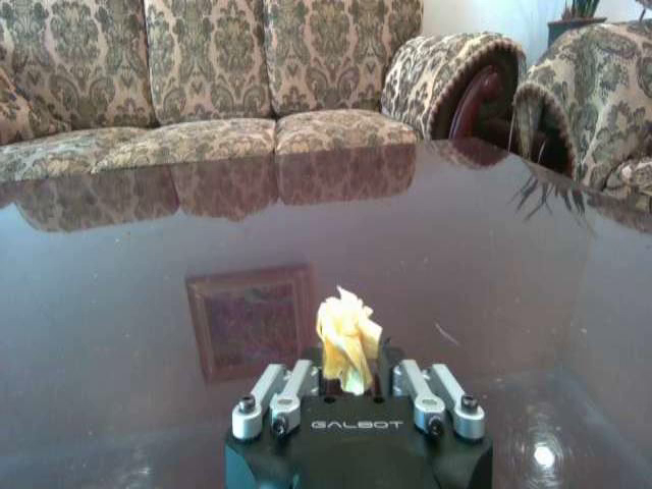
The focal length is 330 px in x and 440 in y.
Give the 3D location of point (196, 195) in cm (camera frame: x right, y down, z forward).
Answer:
(-23.1, -7.1, 58.0)

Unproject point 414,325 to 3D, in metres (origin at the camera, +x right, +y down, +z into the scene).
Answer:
(0.073, 0.049, 0.282)

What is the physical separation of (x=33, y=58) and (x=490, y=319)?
6.304 feet

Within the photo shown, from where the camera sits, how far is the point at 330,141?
3.656ft

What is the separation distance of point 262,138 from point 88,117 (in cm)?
90.8

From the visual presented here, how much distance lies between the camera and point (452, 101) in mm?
1111

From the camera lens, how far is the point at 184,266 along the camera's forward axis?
38.0cm

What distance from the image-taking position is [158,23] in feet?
4.866

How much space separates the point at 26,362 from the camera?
0.266m

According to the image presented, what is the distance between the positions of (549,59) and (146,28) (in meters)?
1.595

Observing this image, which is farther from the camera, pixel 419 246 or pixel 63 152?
pixel 63 152

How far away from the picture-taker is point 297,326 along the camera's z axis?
11.29 inches

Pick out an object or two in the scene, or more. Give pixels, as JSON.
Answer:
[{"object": "yellowish wrapper", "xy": [348, 341]}]

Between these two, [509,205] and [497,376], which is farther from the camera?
[509,205]

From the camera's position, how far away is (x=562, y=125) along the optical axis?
948 mm

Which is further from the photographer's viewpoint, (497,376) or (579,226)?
(579,226)

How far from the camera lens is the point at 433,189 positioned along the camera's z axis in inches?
21.36

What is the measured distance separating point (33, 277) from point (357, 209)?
1.322 feet
